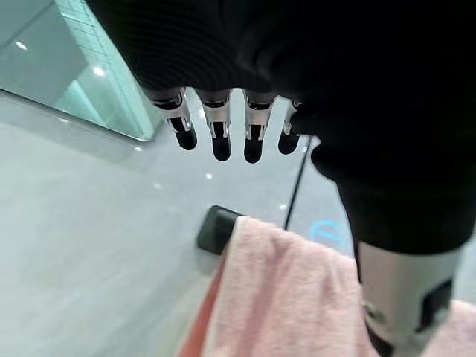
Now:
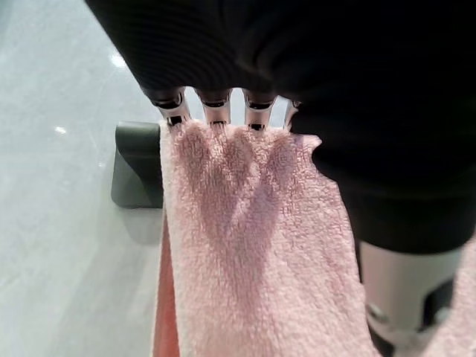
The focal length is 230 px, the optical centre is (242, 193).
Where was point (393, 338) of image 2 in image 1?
on the gripper
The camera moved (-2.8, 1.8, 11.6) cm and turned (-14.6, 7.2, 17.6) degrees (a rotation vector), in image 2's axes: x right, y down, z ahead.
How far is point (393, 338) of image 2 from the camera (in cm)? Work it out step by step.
Same point in image 1: it moves with the camera, so can't triangulate
Estimated depth: about 8.2 cm
